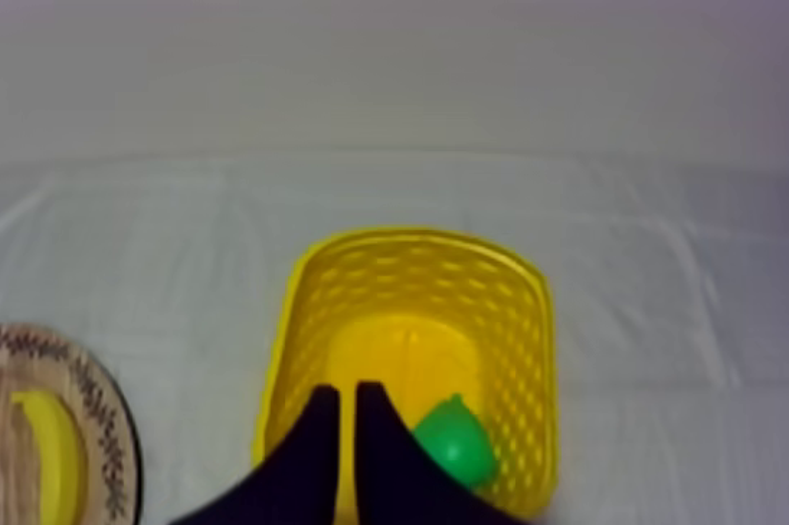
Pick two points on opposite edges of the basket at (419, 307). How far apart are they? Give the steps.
True size ≈ 18.0 cm
Edge pixels: (267, 381), (555, 381)
Size in pixels = 555 − 267 = 288 px
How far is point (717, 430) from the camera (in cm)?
40.8
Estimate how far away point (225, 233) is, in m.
0.52
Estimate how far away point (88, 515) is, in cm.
36.6
